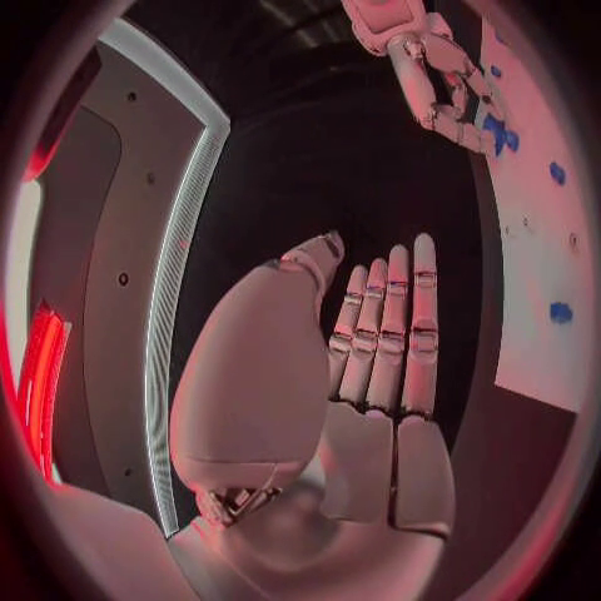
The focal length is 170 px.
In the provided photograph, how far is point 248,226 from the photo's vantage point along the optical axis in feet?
2.507

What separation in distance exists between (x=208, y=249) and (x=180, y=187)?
1.738 ft

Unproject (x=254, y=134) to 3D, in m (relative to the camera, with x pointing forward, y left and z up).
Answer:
(0.877, 0.319, 0.874)

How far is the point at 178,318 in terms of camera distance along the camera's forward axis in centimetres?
102.8

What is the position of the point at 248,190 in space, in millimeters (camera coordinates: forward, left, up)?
(803, 293, 471)

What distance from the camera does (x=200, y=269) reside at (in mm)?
925

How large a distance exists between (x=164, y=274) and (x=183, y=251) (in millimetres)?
193

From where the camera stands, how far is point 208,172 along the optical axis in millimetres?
1038

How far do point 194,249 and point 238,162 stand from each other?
55.1 centimetres

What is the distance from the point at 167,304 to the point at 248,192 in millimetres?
851

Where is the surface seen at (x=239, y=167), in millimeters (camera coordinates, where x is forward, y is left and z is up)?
(883, 395, 667)

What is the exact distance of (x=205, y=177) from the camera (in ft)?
3.390

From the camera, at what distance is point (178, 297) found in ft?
3.460

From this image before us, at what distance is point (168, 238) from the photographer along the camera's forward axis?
0.945 meters

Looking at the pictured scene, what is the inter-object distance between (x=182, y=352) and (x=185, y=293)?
0.323 m

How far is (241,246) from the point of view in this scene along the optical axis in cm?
76.9

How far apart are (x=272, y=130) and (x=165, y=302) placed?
1154mm

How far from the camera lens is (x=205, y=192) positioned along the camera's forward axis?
3.443ft
